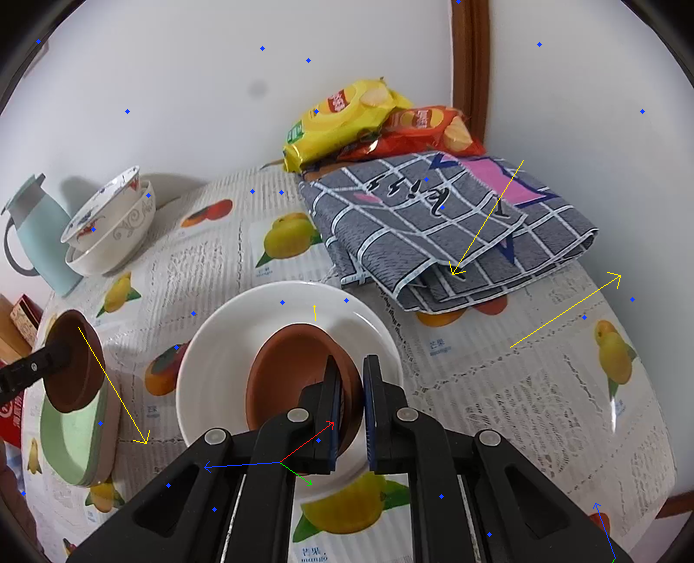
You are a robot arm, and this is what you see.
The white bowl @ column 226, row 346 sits 14.9 centimetres from the camera.
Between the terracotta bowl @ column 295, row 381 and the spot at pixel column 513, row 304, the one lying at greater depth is the spot at pixel column 513, row 304.
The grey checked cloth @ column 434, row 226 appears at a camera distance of 21.4 centimetres.
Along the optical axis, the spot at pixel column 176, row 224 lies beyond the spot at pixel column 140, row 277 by 6.8 centimetres.
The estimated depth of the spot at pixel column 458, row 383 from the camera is 16.6 centimetres.
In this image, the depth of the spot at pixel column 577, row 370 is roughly 14.8 centimetres.
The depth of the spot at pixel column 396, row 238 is 16.9 centimetres.
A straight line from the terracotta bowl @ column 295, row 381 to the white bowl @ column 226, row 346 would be 5.5 centimetres long.
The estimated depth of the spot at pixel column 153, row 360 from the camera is 19.4 centimetres.
